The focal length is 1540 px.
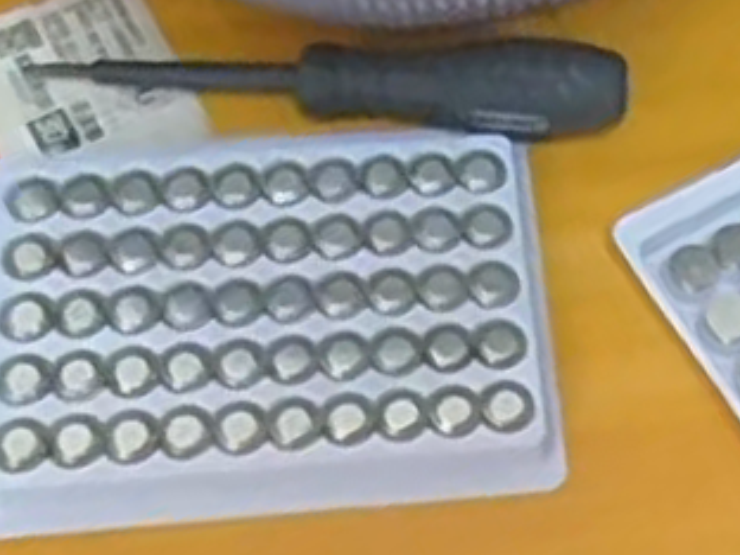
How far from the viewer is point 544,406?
0.338 metres

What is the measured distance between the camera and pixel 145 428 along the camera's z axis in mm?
337

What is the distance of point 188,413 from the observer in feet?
1.108

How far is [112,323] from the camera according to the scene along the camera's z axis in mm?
350

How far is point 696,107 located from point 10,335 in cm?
18.2

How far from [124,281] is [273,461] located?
5.6 centimetres

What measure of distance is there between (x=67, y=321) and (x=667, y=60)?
17.0 cm

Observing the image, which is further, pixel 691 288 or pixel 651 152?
pixel 651 152

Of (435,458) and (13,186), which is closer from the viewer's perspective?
(435,458)

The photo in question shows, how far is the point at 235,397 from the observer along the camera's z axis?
0.340 metres

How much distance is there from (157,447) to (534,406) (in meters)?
0.082

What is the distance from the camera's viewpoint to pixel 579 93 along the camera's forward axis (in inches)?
14.20

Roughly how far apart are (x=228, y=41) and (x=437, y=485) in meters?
0.134

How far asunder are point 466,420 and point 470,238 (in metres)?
0.046

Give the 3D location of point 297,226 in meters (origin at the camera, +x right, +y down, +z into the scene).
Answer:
(-0.017, -0.012, 0.362)

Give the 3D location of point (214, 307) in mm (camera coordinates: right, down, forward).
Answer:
(-35, 7, 352)

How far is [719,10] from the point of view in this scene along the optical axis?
1.339 ft

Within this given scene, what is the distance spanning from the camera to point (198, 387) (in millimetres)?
342

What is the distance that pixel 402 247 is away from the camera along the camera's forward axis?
0.358 meters

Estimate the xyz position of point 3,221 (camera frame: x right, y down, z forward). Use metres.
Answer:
(-0.084, -0.013, 0.366)

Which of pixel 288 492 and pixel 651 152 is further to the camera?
pixel 651 152
